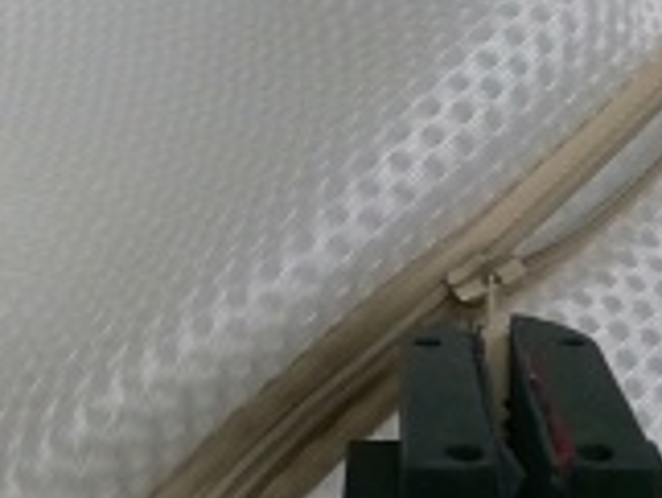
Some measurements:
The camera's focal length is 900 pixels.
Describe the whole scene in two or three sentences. A dark two-fingered gripper reaches in from the bottom right and holds the pull of a tan zipper. The zipper runs diagonally across a pale mesh fabric with a pattern of small holes, and it is partly open toward the upper right.
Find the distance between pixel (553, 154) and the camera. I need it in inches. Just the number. 5.1
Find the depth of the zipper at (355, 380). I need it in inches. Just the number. 4.6
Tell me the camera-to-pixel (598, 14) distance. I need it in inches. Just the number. 5.3
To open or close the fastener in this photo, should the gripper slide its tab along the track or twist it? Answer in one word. Slide
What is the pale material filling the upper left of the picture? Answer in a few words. White or light grey mesh fabric
